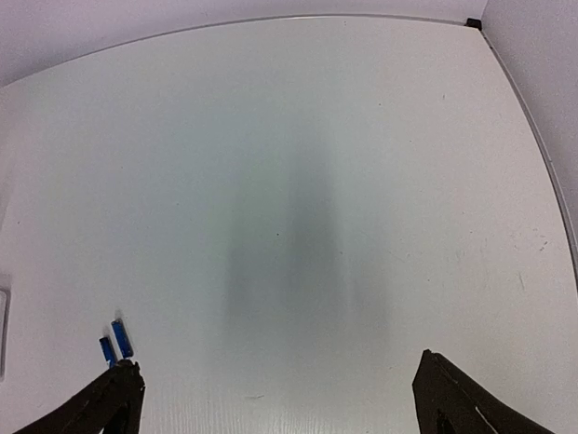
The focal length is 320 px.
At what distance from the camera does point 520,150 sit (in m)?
0.35

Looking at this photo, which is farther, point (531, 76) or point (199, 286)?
point (531, 76)

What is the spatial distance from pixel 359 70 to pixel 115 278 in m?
0.42

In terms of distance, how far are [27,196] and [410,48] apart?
2.106ft

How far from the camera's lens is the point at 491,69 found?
41.3 centimetres

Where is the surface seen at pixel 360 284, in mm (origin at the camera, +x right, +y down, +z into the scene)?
(70, 65, 302)

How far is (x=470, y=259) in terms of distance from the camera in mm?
302

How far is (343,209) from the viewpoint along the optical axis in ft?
1.10

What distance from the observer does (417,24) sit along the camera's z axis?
0.46 m

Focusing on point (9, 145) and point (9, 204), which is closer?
point (9, 204)

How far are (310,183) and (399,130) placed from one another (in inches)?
5.29

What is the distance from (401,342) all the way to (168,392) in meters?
0.23

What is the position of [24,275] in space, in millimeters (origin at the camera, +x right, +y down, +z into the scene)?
(-359, 79, 328)

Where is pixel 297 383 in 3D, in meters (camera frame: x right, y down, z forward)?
(0.009, 0.154, 0.269)

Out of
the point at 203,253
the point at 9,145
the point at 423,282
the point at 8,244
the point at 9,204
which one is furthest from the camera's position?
the point at 9,145

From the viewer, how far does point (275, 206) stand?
341 mm

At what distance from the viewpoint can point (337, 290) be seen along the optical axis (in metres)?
0.30

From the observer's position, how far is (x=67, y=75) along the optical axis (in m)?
0.48

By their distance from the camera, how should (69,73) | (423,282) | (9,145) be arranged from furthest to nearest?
(69,73) > (9,145) > (423,282)

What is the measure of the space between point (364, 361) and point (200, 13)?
24.03 inches

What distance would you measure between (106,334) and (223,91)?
34.5cm

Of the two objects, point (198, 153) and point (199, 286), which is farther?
point (198, 153)

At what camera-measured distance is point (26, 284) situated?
323mm
